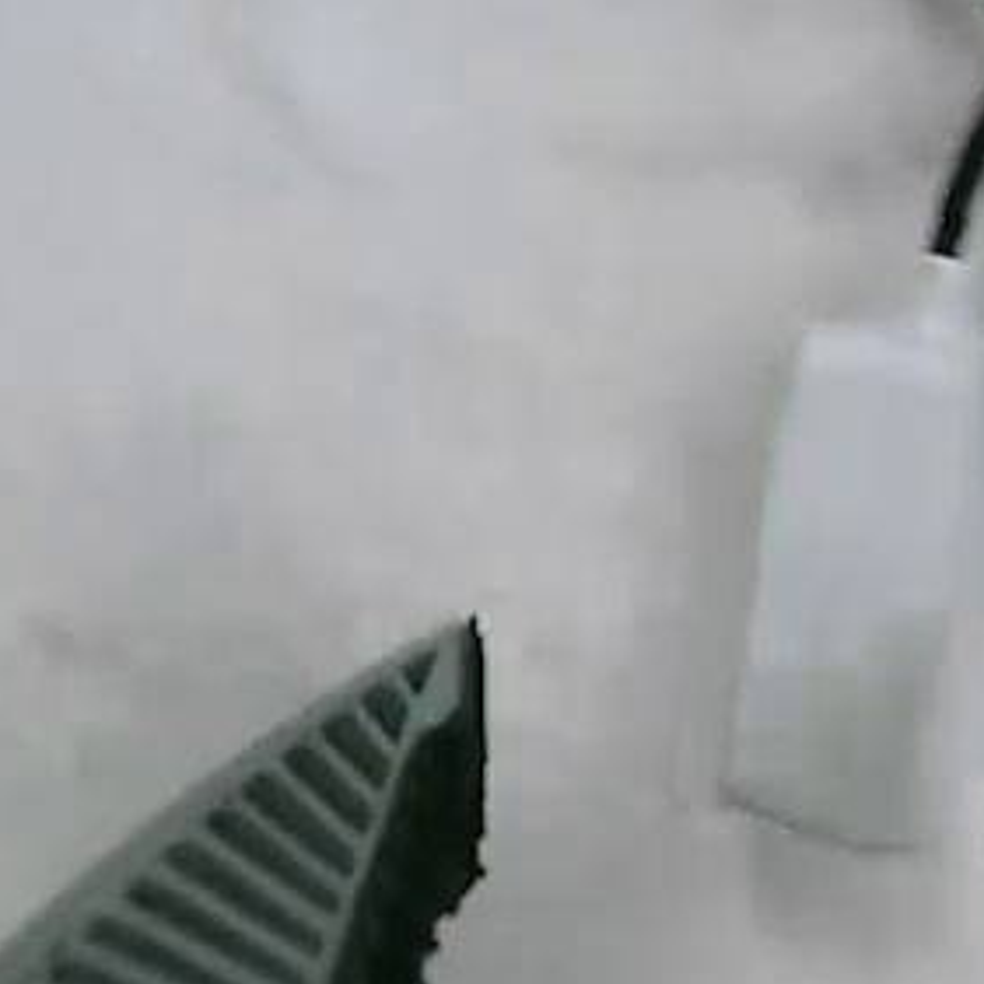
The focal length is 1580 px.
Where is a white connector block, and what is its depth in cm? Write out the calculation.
Position in the image: (866, 562)
Edges: (826, 838), (916, 260)
Size in the image = √((916 - 826)² + (838 - 260)²) = 585 px
True size ≈ 6.3 cm
Depth = focal length × true size / size in the image = 1580 × 6.3 / 585 = 17.0 cm
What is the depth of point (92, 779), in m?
0.219
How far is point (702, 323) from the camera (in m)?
0.184
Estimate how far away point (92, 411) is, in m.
0.217
